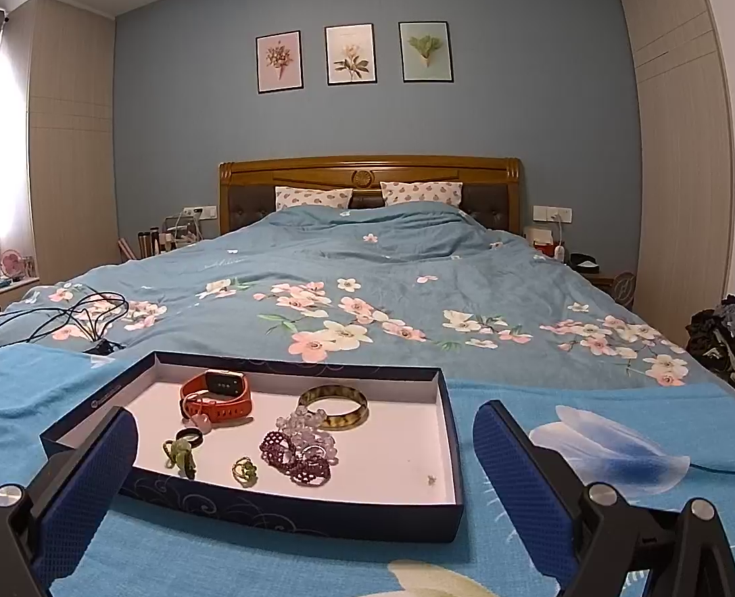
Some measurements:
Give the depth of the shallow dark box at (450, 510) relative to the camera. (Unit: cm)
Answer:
Approx. 20.5 cm.
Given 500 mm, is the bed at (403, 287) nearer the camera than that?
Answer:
No.
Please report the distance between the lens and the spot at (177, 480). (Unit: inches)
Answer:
Approx. 8.4 in.
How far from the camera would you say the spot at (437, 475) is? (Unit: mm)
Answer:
Approx. 277 mm.
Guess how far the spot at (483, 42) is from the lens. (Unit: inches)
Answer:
Approx. 80.3 in.
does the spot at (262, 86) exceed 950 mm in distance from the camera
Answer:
Yes.
